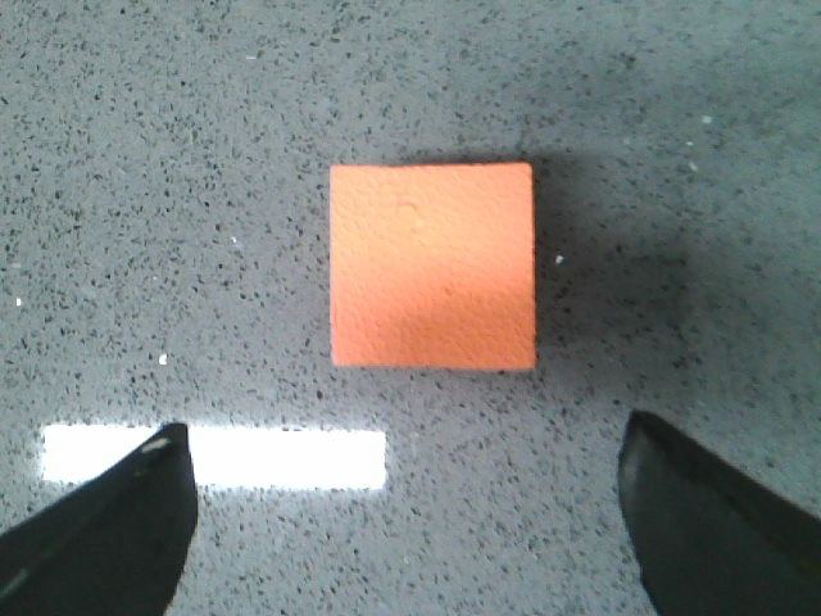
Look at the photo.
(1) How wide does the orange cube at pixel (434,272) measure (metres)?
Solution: 0.060 m
